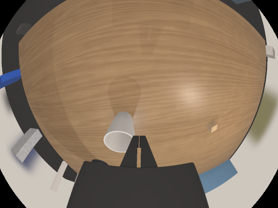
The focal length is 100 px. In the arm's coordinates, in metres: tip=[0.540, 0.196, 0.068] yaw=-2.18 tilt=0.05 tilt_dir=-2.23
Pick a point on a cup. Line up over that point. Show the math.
Cup: pixel (119, 138)
Going straight down, the gripper lands at: (137, 103)
Error right in the image ≈ -0.046 m
Error up in the image ≈ -0.074 m
Image right, in the arm's axes = (cos(yaw), sin(yaw)) = (cos(-2.18), sin(-2.18)) = (-0.572, -0.820)
Image up, in the arm's axes = (-sin(yaw), cos(yaw)) = (0.820, -0.572)
Move = error right × image right + error up × image up = -0.046 × (-0.572, -0.820) + (-0.074) × (0.820, -0.572) = (-0.034, 0.080) m
New position = tip + move = (0.540, 0.196) + (-0.034, 0.080) = (0.506, 0.276) m
Length of the move = √((-0.034)² + 0.080²) = 0.087 m
Lined up before the move (within 0.02 m)? 0.087 ≥ 0.02, so no
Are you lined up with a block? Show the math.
Block: pixel (212, 126)
Going straight down, the gripper lands at: (137, 103)
Error right in the image ≈ 0.271 m
Error up in the image ≈ -0.081 m
Image right, in the arm's axes = (cos(yaw), sin(yaw)) = (cos(-2.18), sin(-2.18)) = (-0.572, -0.820)
Image up, in the arm's axes = (-sin(yaw), cos(yaw)) = (0.820, -0.572)
Move = error right × image right + error up × image up = 0.271 × (-0.572, -0.820) + (-0.081) × (0.820, -0.572) = (-0.221, -0.176) m
New position = tip + move = (0.540, 0.196) + (-0.221, -0.176) = (0.319, 0.020) m
Length of the move = √((-0.221)² + (-0.176)²) = 0.283 m
Lined up (within 0.02 m)? 0.283 ≥ 0.02, so no
